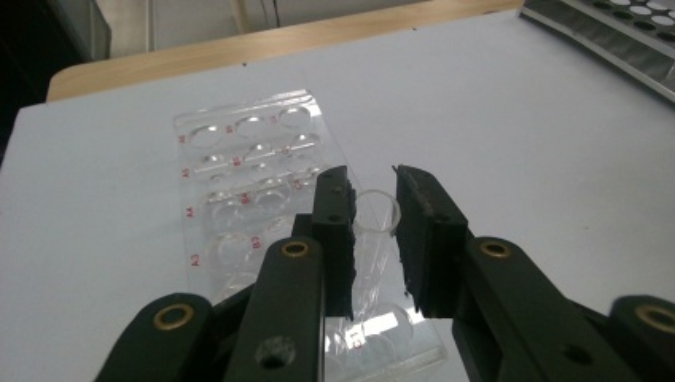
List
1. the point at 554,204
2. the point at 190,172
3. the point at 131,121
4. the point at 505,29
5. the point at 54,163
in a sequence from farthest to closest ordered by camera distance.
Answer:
the point at 505,29
the point at 131,121
the point at 54,163
the point at 554,204
the point at 190,172

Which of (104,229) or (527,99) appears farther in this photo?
(527,99)

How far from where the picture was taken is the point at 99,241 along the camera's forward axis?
221 mm

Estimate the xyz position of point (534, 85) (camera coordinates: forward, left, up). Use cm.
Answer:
(33.2, -19.0, 10.2)

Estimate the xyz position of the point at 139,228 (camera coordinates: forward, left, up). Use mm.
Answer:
(227, 131, -25)

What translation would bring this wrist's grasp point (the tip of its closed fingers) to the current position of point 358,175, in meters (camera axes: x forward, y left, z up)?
(0.144, -0.006, 0.013)

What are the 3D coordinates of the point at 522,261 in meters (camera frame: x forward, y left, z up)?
(0.069, -0.037, -0.014)

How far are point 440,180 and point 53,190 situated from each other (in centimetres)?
28.1

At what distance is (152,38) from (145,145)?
6.012ft

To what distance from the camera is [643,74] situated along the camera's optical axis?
31.6 centimetres

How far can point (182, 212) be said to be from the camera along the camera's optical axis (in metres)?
0.236

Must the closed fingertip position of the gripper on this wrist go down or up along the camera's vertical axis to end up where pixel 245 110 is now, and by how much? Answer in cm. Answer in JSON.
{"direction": "up", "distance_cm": 4.6}

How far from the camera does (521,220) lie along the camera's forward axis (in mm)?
232

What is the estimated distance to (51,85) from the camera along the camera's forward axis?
366mm

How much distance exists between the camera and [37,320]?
7.46 inches

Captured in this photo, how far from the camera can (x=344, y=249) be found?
0.265 ft

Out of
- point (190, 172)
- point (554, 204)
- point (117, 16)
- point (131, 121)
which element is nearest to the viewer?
point (190, 172)

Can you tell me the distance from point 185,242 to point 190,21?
80.75 inches

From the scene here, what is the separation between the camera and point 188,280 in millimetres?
204

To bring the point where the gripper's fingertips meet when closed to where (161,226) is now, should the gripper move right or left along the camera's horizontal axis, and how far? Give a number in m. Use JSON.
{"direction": "left", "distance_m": 0.126}

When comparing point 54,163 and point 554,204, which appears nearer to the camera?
point 554,204

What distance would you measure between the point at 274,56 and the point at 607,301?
0.374m

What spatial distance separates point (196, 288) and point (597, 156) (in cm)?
30.7

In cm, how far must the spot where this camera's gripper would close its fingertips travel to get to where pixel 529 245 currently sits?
16.0

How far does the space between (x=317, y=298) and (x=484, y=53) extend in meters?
0.385

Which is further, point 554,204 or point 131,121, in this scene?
point 131,121

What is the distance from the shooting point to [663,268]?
21.0cm
